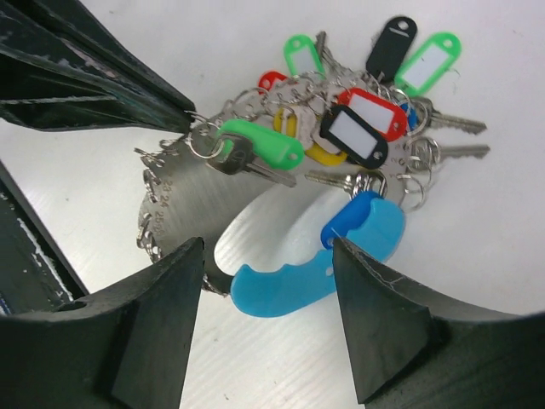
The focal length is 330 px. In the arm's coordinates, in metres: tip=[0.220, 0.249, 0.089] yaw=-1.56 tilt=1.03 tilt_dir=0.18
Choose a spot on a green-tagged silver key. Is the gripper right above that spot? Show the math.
Green-tagged silver key: pixel (256, 141)
Going straight down, the gripper lands at: (300, 243)
Error right in the picture ≈ -0.008 m
Error up in the picture ≈ 0.050 m
Picture right, in the arm's axes = (cos(yaw), sin(yaw)) = (cos(-1.56), sin(-1.56)) = (0.011, -1.000)
Picture up, in the arm's axes = (-sin(yaw), cos(yaw)) = (1.000, 0.011)
Move = error right · picture right + error up · picture up = -0.008 · (0.011, -1.000) + 0.050 · (1.000, 0.011) = (0.050, 0.009) m
New position = tip + move = (0.220, 0.249) + (0.050, 0.009) = (0.270, 0.258) m
Length of the move = √(0.050² + 0.009²) = 0.051 m
Lined up (within 0.02 m)? 0.051 ≥ 0.02, so no
